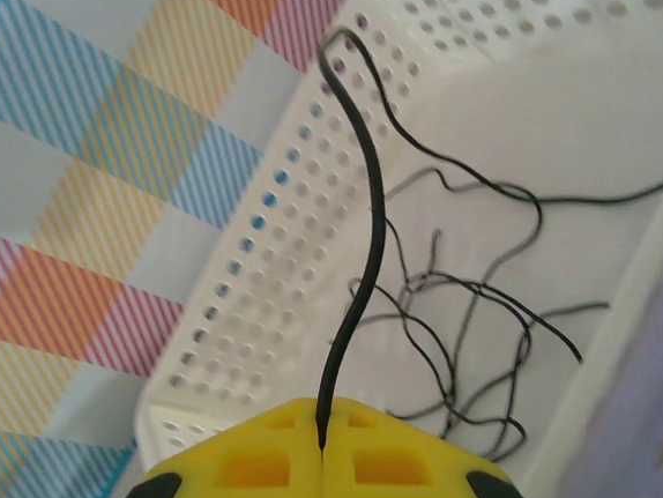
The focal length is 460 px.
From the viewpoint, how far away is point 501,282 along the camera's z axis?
0.680ft

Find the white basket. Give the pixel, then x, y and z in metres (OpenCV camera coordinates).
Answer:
(262,274), at (-0.042, 0.015, 0.272)

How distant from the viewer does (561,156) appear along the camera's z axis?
0.211 metres

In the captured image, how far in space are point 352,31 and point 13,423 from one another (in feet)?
1.476

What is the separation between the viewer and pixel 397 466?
0.238ft

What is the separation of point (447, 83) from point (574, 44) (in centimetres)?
8.0

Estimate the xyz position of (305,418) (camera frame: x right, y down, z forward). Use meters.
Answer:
(-0.005, 0.030, 0.080)

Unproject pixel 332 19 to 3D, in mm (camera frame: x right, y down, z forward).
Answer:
(0, -227, 448)

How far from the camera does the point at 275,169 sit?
0.860 feet

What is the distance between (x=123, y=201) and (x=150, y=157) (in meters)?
0.047

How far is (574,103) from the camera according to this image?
0.217 meters

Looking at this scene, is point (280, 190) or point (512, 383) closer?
point (512, 383)

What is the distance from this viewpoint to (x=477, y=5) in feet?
0.777

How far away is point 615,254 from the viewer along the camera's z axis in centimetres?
17.6

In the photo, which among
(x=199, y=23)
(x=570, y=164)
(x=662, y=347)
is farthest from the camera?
(x=199, y=23)

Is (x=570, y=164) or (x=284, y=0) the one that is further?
(x=284, y=0)

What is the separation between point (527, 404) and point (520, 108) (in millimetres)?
150

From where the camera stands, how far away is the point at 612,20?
0.666 feet
